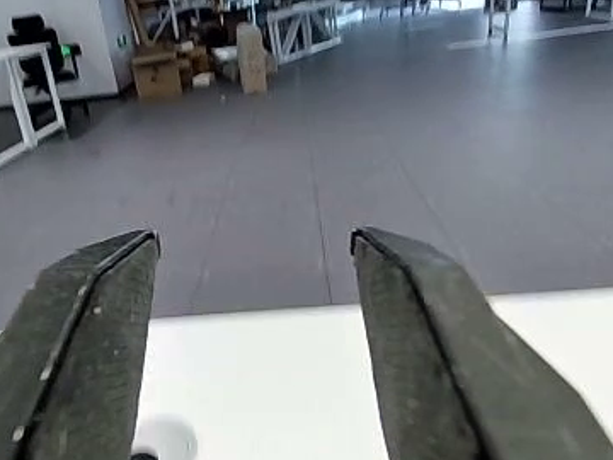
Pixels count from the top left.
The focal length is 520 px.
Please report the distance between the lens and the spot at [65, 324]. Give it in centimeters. Close to 6.3 cm.
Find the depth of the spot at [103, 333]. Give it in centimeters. The spot at [103, 333] sits about 7.0 cm away.
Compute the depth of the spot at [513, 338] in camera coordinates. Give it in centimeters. Somewhere near 6.6 cm.
